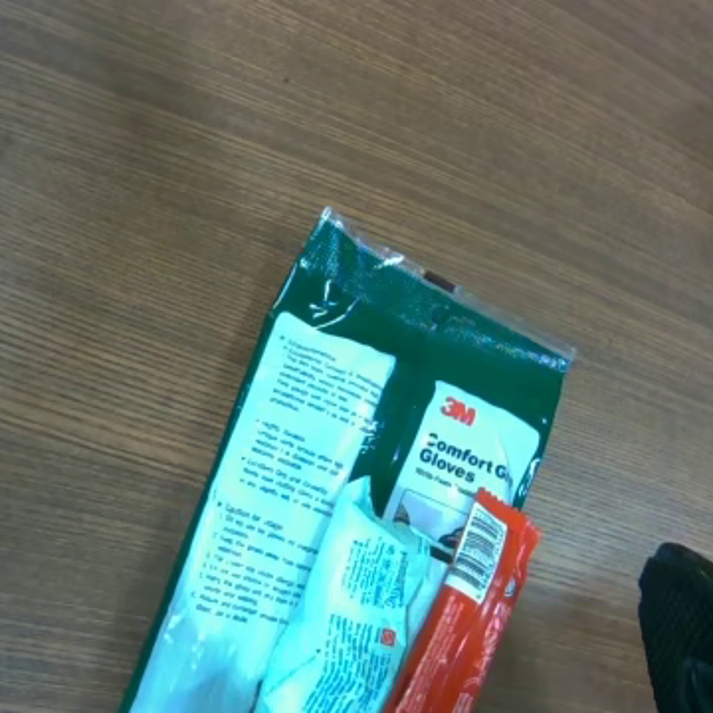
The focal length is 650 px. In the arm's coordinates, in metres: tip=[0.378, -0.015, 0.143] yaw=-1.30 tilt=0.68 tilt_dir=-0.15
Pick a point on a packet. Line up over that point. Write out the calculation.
Packet: pixel (399, 393)
Spot straight below the gripper: (171, 508)
Error right in the picture ≈ 0.088 m
Error up in the picture ≈ 0.046 m
Picture right, in the arm's axes = (cos(yaw), sin(yaw)) = (cos(-1.30), sin(-1.30)) = (0.267, -0.964)
Picture up, in the arm's axes = (-sin(yaw), cos(yaw)) = (0.964, 0.267)
Move = error right × picture right + error up × picture up = 0.088 × (0.267, -0.964) + 0.046 × (0.964, 0.267) = (0.068, -0.073) m
Target = tip + move = (0.378, -0.015) + (0.068, -0.073) = (0.446, -0.088) m
Distance to move = √(0.068² + (-0.073)²) = 0.100 m
Lined up before moving (within 0.02 m)? 0.100 ≥ 0.02, so no
